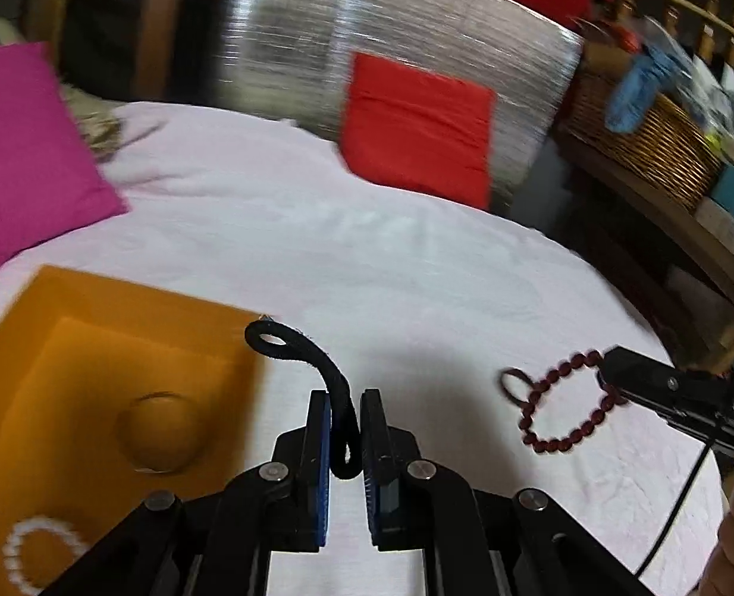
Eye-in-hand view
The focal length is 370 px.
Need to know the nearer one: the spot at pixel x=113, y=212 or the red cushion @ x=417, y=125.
the spot at pixel x=113, y=212
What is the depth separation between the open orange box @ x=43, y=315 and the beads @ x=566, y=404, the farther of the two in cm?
14.1 centimeters
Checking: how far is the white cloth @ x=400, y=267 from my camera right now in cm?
46.1 centimeters
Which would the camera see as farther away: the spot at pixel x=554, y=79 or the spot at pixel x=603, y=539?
the spot at pixel x=554, y=79
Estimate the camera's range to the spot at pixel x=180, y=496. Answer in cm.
17.8 centimeters
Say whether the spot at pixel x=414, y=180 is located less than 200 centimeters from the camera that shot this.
yes
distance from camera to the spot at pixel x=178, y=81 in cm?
73.6 centimeters
